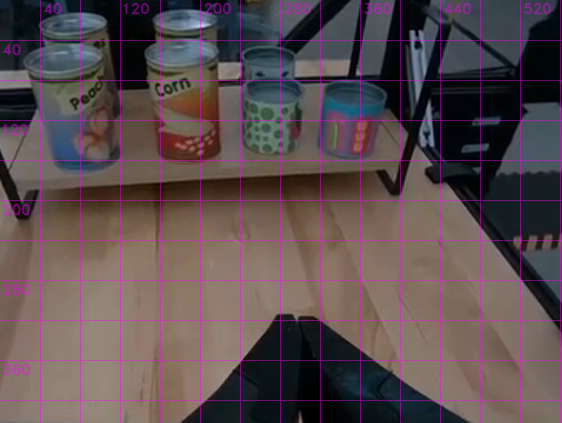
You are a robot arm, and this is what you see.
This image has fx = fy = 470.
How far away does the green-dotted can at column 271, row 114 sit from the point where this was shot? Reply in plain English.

It's 18 inches away.

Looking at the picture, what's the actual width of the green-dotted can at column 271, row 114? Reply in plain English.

roughly 2 inches

